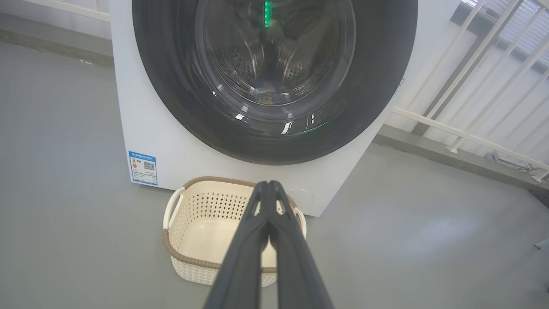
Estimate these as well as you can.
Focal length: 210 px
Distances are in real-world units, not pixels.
[request] Please determine how far apart the point at (258,102) and the point at (189,272) are. Roughly is fine.
[reply] Approximately 376 millimetres
[request] How far away does the point at (465,214) sit from the point where this was shot? Roughly is fine.
[reply] Approximately 1011 millimetres
[request] Can you see whether the point at (189,272) or the point at (188,211) is farther from the camera?
[reply] The point at (188,211)
[request] So how far away from us is the point at (478,12) in this picture? Roughly is fine.
[reply] Approximately 1100 millimetres
[request] The point at (258,102) vs the point at (381,97): is the first one farther from the camera? (Y/N)
[reply] Y
